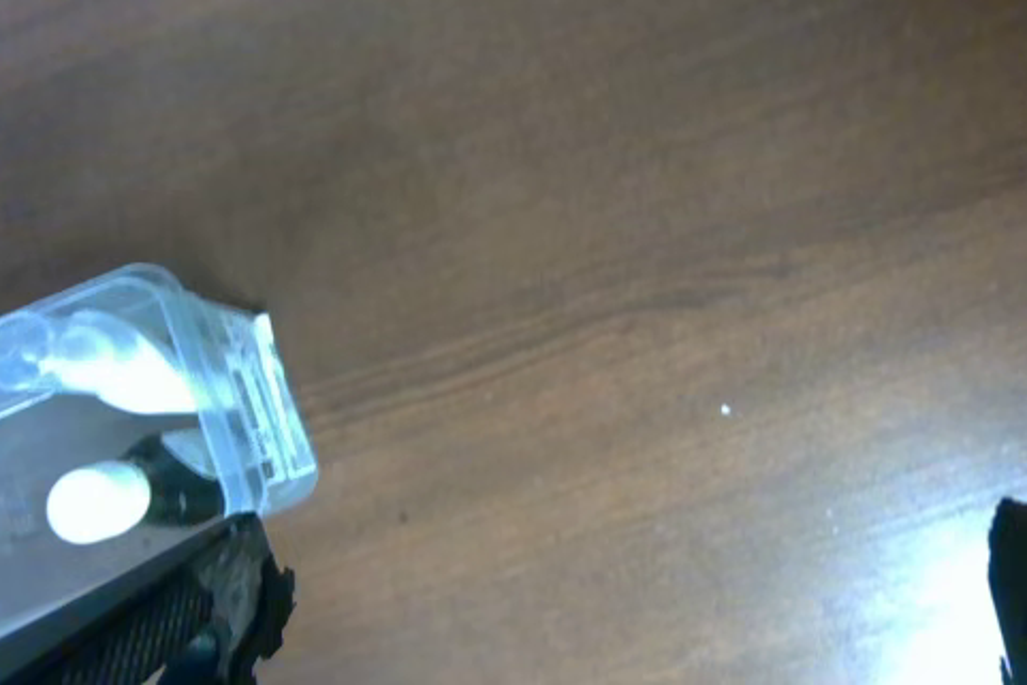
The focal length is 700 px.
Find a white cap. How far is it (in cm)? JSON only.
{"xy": [103, 494], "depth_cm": 28.7}
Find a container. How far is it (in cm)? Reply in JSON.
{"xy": [122, 361], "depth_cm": 30.8}
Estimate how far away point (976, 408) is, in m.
0.379
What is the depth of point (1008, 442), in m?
0.376
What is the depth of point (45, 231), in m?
0.417
